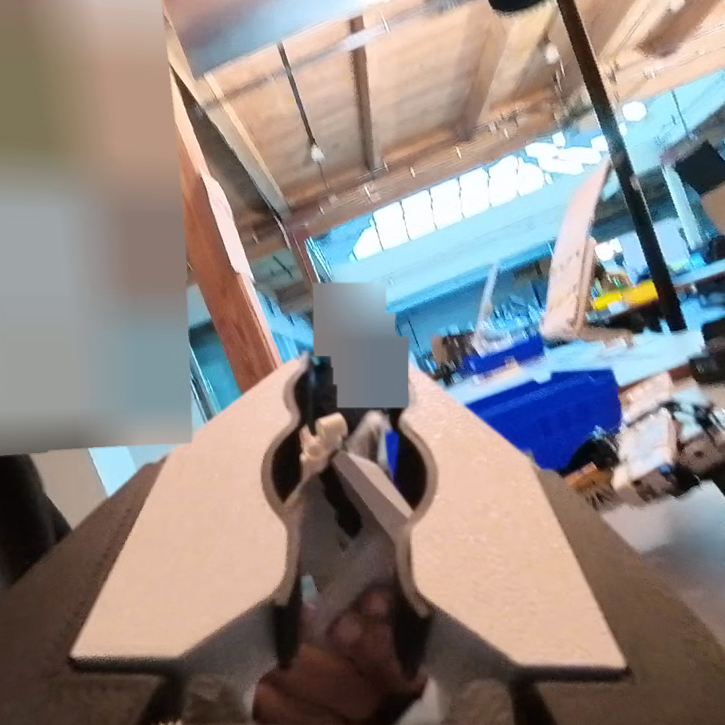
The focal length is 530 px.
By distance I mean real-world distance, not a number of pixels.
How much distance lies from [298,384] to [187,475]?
3.6cm

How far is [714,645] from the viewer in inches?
2.52

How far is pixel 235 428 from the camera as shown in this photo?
0.101m

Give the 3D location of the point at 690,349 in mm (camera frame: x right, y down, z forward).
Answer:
(617, -14, 1023)

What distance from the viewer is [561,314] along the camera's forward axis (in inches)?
57.83

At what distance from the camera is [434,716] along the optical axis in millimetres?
283

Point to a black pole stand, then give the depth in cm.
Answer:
(613, 130), 173.6 cm

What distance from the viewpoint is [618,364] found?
3.781 feet

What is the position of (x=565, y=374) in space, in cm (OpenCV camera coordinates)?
(29.0, 2.4, 77.2)

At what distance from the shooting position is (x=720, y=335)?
2.676 ft

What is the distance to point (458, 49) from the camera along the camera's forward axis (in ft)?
16.863

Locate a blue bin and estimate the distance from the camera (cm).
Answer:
[548,404], 61.7 cm

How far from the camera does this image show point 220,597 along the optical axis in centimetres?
6.7

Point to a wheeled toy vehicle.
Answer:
[692,452]
